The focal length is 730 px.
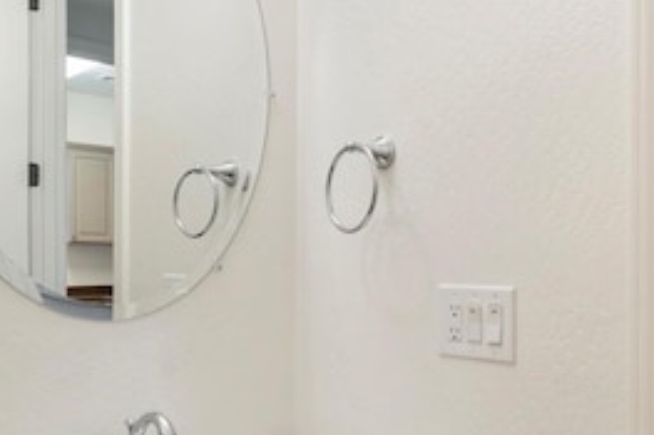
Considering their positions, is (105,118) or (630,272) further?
(105,118)

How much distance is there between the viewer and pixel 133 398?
1428 millimetres

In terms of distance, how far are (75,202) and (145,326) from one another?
0.82 ft

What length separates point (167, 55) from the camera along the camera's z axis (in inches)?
60.7

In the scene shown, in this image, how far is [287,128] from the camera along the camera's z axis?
165 centimetres

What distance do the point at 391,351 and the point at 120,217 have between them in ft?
1.81

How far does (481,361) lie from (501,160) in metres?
0.34

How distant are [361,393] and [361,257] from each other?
0.89ft

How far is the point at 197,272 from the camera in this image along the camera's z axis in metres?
1.53

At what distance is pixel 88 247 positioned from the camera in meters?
1.43

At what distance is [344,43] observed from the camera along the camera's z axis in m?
1.55

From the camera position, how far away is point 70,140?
1439mm

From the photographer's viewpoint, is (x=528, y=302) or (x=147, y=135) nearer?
(x=528, y=302)

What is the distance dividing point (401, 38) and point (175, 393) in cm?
80

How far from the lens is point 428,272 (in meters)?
1.32

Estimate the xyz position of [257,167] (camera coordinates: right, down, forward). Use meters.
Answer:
(-0.13, -0.10, 1.61)

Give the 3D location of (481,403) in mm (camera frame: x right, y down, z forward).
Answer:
(263, 319, 1201)

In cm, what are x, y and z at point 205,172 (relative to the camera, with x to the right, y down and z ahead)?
(-22, -8, 156)

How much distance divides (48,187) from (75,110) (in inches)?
5.7

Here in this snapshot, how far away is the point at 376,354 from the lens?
1420 mm

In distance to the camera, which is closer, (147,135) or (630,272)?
(630,272)
